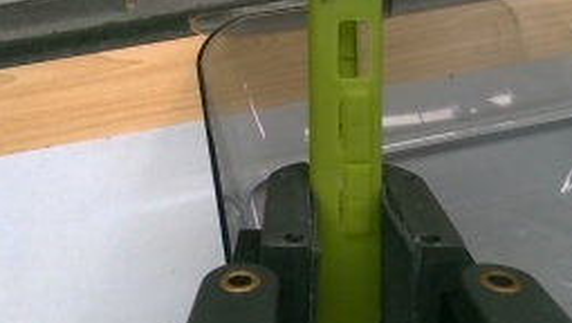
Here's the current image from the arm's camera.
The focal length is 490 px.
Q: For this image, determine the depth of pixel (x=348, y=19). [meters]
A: ~0.094 meters
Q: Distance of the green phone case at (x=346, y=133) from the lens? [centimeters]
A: ~9.4 centimeters
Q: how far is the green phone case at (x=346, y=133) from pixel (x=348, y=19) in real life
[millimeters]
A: ~22 millimeters
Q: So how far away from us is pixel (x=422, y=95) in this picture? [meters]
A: ~0.274 meters
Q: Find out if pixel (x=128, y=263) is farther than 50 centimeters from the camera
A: no
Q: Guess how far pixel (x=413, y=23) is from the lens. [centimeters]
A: ~19.3 centimeters
